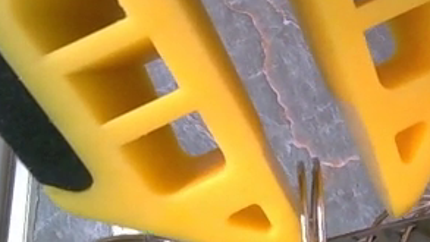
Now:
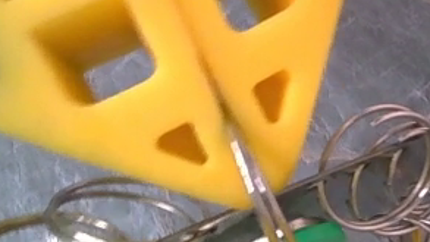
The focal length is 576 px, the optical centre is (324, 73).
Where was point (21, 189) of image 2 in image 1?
hidden
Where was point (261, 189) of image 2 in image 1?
moved
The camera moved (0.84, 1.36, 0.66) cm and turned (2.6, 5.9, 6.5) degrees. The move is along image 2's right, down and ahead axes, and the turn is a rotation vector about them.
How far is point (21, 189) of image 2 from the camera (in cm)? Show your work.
In image 1: hidden, so can't triangulate
Estimated depth ≈ 23.8 cm
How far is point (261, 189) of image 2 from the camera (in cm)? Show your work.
In image 1: it moved, so can't triangulate
Estimated depth ≈ 7.2 cm
